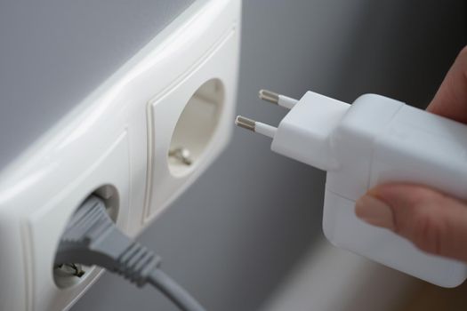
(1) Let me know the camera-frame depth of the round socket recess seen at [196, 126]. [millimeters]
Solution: 467 mm
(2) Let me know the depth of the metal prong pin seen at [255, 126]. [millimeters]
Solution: 418 mm
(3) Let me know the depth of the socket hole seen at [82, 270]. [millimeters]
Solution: 411 mm
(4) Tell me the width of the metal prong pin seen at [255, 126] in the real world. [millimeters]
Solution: 4 mm
